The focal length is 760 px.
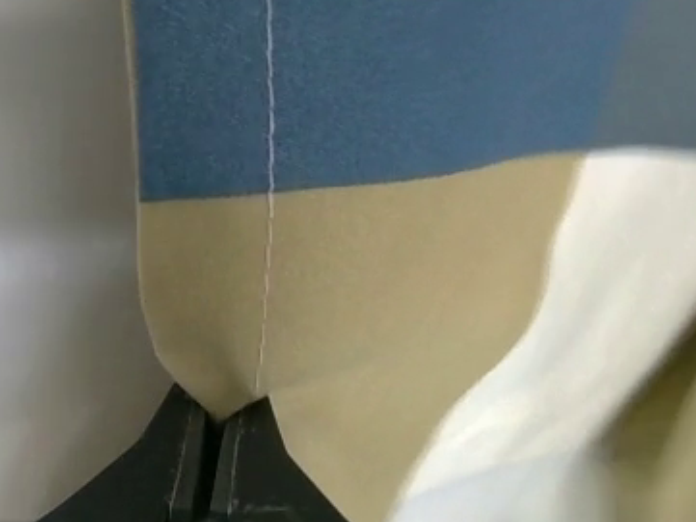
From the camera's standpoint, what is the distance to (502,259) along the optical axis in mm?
226

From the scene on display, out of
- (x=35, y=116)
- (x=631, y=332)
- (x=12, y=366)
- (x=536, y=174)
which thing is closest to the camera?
(x=35, y=116)

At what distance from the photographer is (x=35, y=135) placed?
135 millimetres

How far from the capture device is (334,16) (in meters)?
0.15

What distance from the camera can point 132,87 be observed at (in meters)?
0.14

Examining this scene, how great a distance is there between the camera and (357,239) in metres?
0.18

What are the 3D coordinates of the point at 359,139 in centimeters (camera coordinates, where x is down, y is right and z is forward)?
(-2.7, 0.2, 17.2)

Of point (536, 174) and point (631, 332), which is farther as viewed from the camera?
point (631, 332)

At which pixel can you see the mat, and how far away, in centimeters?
(401,79), 17.1 centimeters

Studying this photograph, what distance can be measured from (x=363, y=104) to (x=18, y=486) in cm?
12.1

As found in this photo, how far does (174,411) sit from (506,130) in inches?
4.68

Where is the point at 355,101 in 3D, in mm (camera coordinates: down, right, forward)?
(-34, 1, 167)

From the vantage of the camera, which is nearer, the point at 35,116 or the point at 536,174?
the point at 35,116

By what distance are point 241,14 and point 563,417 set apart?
0.21 meters

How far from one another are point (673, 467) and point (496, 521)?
7.0cm

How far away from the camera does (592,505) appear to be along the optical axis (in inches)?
13.00

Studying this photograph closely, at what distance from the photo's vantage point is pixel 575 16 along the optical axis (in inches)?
7.75

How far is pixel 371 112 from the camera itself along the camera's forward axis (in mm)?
170
